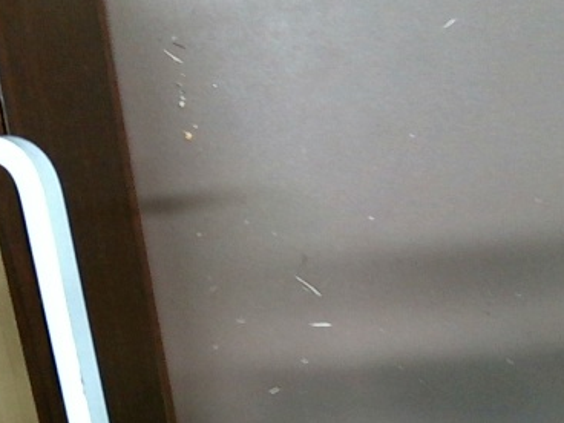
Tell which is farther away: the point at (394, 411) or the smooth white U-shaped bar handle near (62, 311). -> point at (394, 411)
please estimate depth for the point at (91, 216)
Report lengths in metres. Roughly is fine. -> 0.27
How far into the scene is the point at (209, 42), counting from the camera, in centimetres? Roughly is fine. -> 31
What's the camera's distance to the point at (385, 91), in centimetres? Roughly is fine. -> 30
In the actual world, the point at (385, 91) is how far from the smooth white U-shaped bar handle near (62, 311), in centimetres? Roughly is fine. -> 20
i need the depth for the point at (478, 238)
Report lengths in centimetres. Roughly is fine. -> 31
